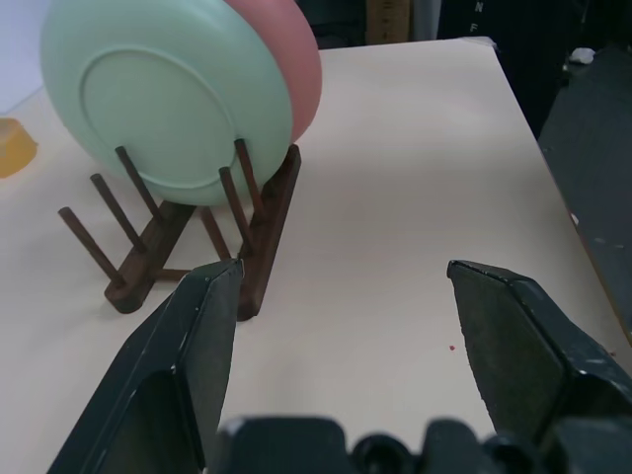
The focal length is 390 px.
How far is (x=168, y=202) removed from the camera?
0.344m

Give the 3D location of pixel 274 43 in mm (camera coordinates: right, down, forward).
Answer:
(-27, -124, 246)

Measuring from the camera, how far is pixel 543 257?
0.907 ft

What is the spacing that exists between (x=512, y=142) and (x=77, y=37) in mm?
368

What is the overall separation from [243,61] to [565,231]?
0.259 meters

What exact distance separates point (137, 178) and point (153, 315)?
26.0 cm

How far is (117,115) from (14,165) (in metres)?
0.294

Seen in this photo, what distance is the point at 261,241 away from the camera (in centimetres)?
29.4

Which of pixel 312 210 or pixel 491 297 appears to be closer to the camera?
pixel 491 297

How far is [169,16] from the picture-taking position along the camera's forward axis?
21.8 centimetres

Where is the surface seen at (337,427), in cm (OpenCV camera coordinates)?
(0.3, 2.5, 5.2)

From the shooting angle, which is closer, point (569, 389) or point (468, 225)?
point (569, 389)

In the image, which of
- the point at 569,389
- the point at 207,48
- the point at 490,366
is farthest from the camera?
the point at 207,48

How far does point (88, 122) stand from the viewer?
0.273 metres

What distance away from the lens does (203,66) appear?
233 mm

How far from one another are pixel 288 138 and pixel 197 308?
23.3cm

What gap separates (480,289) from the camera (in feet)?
0.290

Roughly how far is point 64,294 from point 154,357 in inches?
11.91

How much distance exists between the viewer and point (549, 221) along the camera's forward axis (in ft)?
0.984

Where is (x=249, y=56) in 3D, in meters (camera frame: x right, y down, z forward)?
(-0.040, -0.110, 0.233)

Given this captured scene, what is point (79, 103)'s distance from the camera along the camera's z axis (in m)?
0.261

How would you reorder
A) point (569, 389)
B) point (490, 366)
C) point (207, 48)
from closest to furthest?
point (569, 389), point (490, 366), point (207, 48)

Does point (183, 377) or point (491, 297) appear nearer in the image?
point (183, 377)
